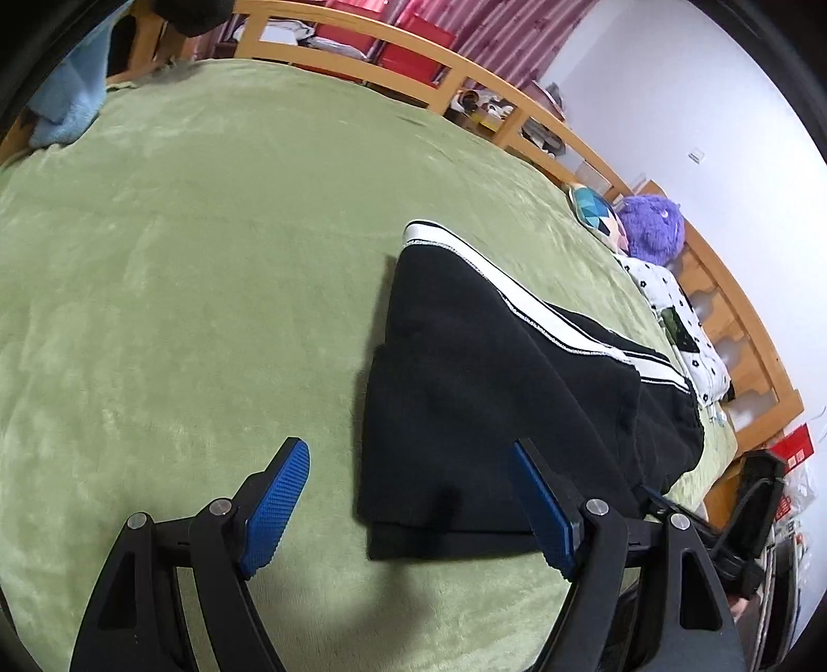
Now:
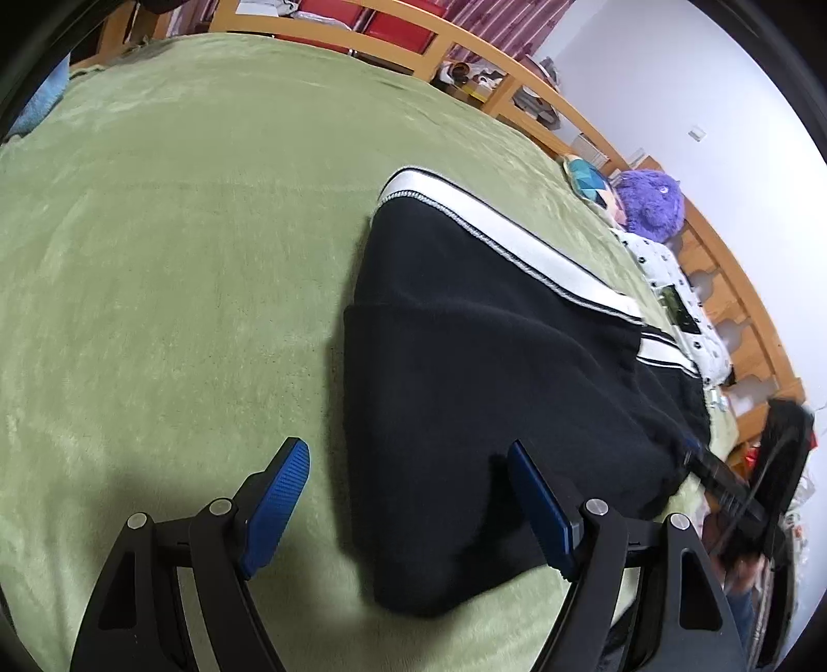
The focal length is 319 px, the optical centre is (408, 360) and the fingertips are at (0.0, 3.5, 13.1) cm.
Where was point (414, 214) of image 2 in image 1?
[431, 259]
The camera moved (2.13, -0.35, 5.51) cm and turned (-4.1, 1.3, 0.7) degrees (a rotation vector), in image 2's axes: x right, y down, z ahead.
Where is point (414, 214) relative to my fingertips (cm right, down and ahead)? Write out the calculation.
Match in image 1: (431, 259)
Lens distortion: too large to triangulate
Depth ~ 20.3 cm
Right of the camera ~ 0.4 cm
Down from the camera ~ -10.0 cm
Offset = (right, down, depth) - fingertips = (0.4, -10.0, 20.3) - (0.0, 3.5, 13.1) = (0.4, -13.5, 7.2) cm
Between the fingers? no
